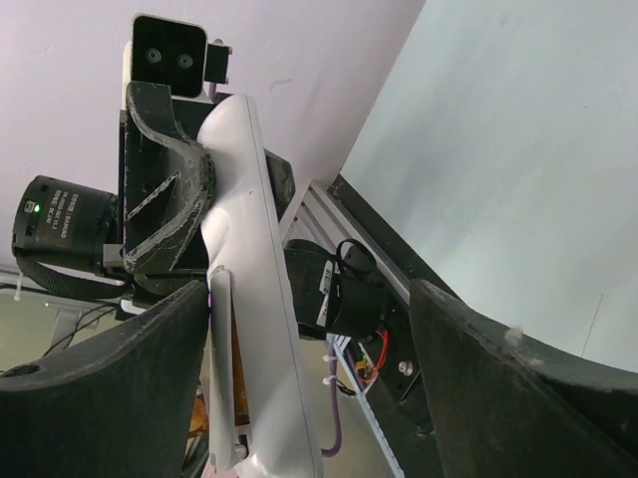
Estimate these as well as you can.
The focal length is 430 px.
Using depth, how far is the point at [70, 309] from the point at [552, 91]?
Approximately 0.696 meters
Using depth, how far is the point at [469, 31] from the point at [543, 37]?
Approximately 0.110 meters
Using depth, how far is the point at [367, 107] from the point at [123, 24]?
Approximately 0.360 meters
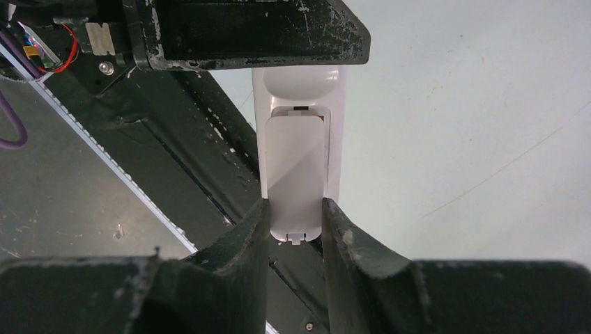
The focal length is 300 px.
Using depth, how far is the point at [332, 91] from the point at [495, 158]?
Approximately 0.303 meters
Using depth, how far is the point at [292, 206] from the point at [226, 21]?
Approximately 0.087 meters
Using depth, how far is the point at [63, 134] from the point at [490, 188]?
Approximately 0.500 meters
